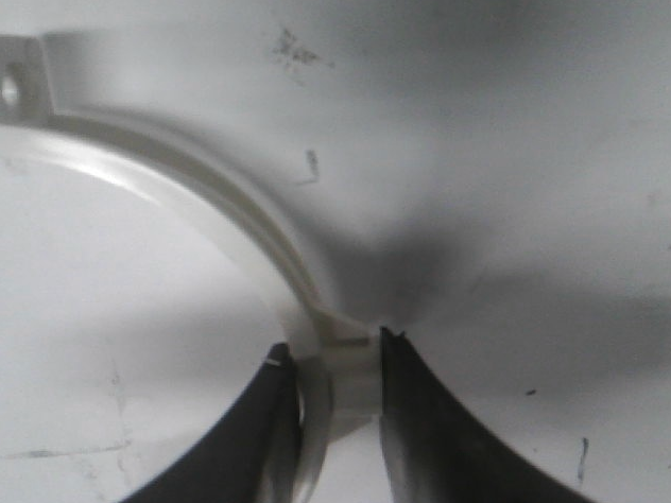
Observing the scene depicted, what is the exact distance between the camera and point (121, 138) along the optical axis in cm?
10.3

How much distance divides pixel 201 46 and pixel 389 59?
0.04 meters

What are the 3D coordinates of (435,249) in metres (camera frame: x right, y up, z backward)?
(0.026, 0.000, -0.134)

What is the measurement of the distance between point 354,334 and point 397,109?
0.175 ft

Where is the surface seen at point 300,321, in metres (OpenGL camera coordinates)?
(-0.007, -0.014, -0.106)

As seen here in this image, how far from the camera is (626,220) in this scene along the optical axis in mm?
135

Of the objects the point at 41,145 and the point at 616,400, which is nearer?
the point at 41,145

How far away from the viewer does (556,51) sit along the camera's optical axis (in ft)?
0.40

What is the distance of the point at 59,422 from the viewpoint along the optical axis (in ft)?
0.47

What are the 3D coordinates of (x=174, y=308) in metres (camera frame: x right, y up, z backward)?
(-0.041, -0.015, -0.135)

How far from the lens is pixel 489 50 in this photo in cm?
12.0

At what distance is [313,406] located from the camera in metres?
0.11

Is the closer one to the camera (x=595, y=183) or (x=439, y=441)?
(x=439, y=441)

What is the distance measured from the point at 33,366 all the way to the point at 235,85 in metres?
0.09

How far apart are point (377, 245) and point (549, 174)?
0.151 feet

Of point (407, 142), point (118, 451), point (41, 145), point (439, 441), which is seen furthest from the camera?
point (118, 451)

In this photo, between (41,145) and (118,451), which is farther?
(118,451)

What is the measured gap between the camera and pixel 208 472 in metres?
0.07

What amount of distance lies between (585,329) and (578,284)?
1.4cm

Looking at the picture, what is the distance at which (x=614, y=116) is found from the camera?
0.13 metres

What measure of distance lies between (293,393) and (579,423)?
10.0 cm

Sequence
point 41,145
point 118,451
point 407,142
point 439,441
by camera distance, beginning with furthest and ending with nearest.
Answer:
point 118,451 > point 407,142 > point 41,145 > point 439,441

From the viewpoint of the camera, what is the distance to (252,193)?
11.8cm
